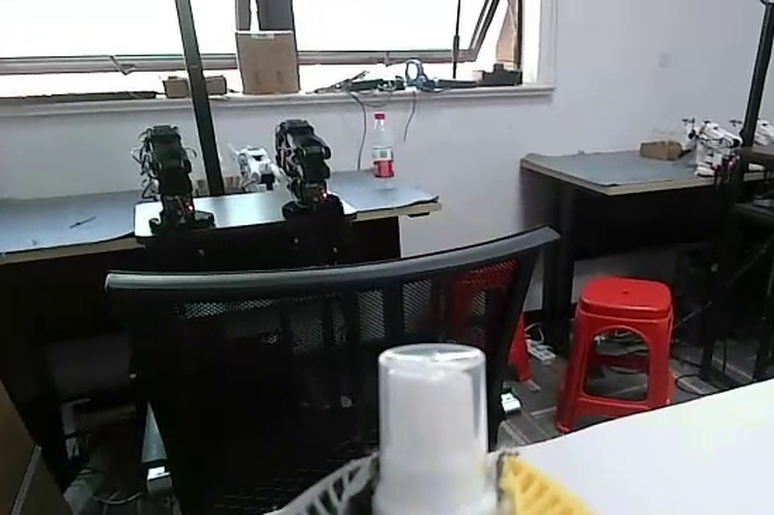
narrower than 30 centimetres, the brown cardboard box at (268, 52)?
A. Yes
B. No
A
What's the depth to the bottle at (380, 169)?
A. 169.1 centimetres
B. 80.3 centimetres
A
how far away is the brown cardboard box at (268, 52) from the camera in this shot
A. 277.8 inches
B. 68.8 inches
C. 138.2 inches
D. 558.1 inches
B
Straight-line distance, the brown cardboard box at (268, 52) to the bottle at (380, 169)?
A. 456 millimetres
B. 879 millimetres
A
